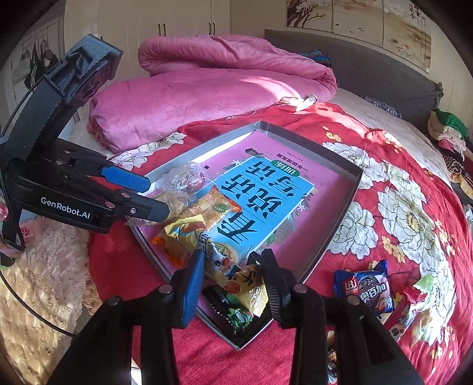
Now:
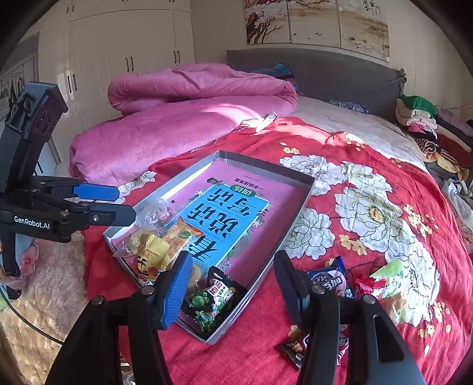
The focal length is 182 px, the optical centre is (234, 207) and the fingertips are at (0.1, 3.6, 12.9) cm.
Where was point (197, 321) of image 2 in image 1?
[229, 321]
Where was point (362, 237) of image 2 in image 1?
[402, 243]
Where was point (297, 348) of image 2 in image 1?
[332, 357]
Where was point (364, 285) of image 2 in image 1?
[410, 296]
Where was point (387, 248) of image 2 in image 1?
[422, 261]
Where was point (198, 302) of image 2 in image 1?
[234, 297]
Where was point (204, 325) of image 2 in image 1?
[238, 326]
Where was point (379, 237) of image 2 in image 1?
[415, 246]
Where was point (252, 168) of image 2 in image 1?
[296, 146]
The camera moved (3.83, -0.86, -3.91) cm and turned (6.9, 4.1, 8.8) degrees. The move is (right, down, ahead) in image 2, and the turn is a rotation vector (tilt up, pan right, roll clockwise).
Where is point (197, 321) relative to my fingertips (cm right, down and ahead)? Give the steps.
Match in image 1: (229, 321)
Lens distortion: too large to triangulate
Depth ~ 14.5 cm
Right of the camera ~ -3.5 cm
Down from the camera ~ 10.8 cm
From the fingertips = (right, down, depth) - fingertips = (-3.5, 10.8, 14.5) - (0.1, 3.6, 12.9) = (-3.6, 7.2, 1.6) cm
Would closing now pinch that exact spot? no
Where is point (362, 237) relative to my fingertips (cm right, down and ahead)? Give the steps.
Match in image 1: (402, 243)
Lens distortion: too large to triangulate
Depth ~ 22.1 cm
Right of the camera ~ 19.3 cm
Down from the camera ~ 4.5 cm
From the fingertips = (right, down, depth) - fingertips = (19.3, 4.5, 22.1) - (0.1, 3.6, 12.9) = (19.2, 0.9, 9.2) cm
Would closing now pinch that exact spot? no
